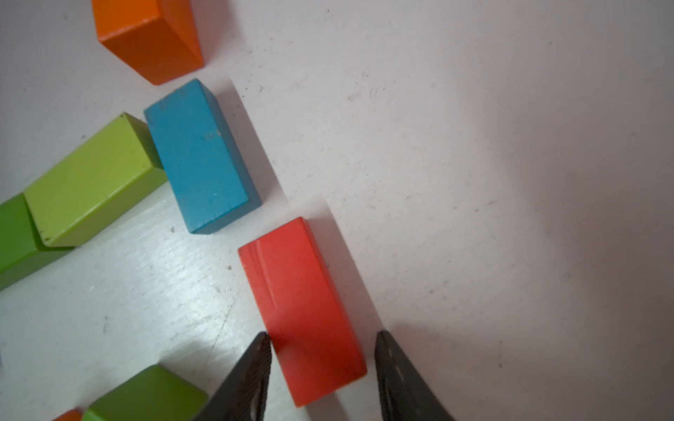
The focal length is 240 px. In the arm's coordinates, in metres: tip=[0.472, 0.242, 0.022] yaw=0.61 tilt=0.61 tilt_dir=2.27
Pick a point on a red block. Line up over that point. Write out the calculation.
Red block: pixel (307, 323)
Spot straight below the gripper: (327, 344)
Gap right in the picture ~ -0.007 m
Gap up in the picture ~ 0.009 m
Picture right, in the arm's axes = (cos(yaw), sin(yaw)) = (cos(0.61), sin(0.61)) = (0.820, 0.573)
Picture up, in the arm's axes = (-sin(yaw), cos(yaw)) = (-0.573, 0.820)
Move = gap right * picture right + gap up * picture up = -0.007 * (0.820, 0.573) + 0.009 * (-0.573, 0.820) = (-0.011, 0.003) m
Goal = tip + move = (0.472, 0.242) + (-0.011, 0.003) = (0.461, 0.245) m
Length of the move = sqrt((-0.011)**2 + 0.003**2) = 0.011 m
Lined up to begin with (within 0.02 m)? 0.011 < 0.02, so yes
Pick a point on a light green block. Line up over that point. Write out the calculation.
Light green block: pixel (111, 173)
Spot straight below the gripper: (327, 344)
Gap right in the picture ~ -0.099 m
Gap up in the picture ~ 0.067 m
Picture right, in the arm's axes = (cos(yaw), sin(yaw)) = (cos(0.61), sin(0.61)) = (0.820, 0.573)
Picture up, in the arm's axes = (-sin(yaw), cos(yaw)) = (-0.573, 0.820)
Move = gap right * picture right + gap up * picture up = -0.099 * (0.820, 0.573) + 0.067 * (-0.573, 0.820) = (-0.120, -0.002) m
Goal = tip + move = (0.472, 0.242) + (-0.120, -0.002) = (0.352, 0.240) m
Length of the move = sqrt((-0.120)**2 + (-0.002)**2) = 0.120 m
Lined up to begin with (within 0.02 m)? 0.120 >= 0.02, so no
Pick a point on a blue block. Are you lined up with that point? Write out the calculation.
Blue block: pixel (204, 167)
Spot straight below the gripper: (327, 344)
Gap right in the picture ~ -0.053 m
Gap up in the picture ~ 0.067 m
Picture right, in the arm's axes = (cos(yaw), sin(yaw)) = (cos(0.61), sin(0.61)) = (0.820, 0.573)
Picture up, in the arm's axes = (-sin(yaw), cos(yaw)) = (-0.573, 0.820)
Move = gap right * picture right + gap up * picture up = -0.053 * (0.820, 0.573) + 0.067 * (-0.573, 0.820) = (-0.082, 0.025) m
Goal = tip + move = (0.472, 0.242) + (-0.082, 0.025) = (0.390, 0.267) m
Length of the move = sqrt((-0.082)**2 + 0.025**2) = 0.086 m
Lined up (within 0.02 m)? 0.086 >= 0.02, so no
